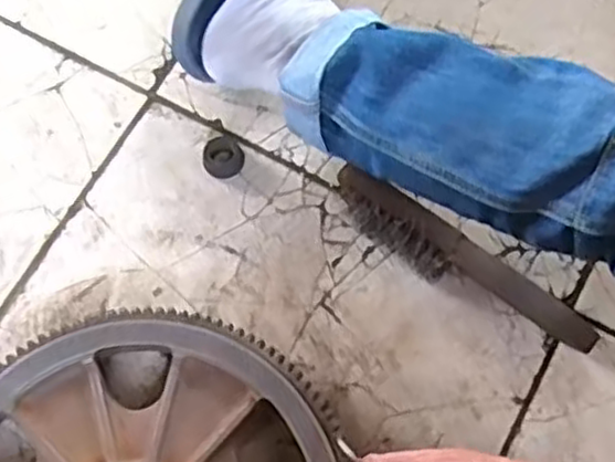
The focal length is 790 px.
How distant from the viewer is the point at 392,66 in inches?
21.19

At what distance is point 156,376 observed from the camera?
0.623 meters

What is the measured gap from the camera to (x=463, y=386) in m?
0.615

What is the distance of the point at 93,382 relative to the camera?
22.90 inches

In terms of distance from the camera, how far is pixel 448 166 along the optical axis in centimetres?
51.1

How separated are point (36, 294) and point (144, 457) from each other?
0.175 metres

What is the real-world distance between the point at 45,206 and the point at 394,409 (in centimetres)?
33.8

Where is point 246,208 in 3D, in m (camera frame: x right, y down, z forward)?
(-0.051, -0.019, 0.669)

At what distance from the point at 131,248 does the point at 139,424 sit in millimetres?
153

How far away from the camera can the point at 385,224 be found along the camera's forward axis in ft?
2.088

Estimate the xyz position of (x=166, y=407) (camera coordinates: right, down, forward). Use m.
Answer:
(-0.104, 0.130, 0.581)

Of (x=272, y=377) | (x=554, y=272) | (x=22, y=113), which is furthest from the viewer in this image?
(x=22, y=113)

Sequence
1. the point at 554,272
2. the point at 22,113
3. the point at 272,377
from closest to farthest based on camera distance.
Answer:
1. the point at 272,377
2. the point at 554,272
3. the point at 22,113

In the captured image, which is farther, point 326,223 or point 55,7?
point 55,7

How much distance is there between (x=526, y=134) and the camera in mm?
484

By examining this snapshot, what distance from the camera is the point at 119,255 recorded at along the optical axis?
2.160ft

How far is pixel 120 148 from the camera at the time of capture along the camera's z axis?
2.261 feet

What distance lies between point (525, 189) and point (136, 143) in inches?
14.16

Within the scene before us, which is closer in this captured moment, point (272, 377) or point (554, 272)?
point (272, 377)

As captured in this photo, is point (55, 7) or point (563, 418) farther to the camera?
point (55, 7)

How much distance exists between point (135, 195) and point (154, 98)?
9.3 cm

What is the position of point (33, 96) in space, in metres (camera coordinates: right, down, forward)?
(-0.246, -0.120, 0.708)

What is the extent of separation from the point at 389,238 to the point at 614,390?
0.688 feet
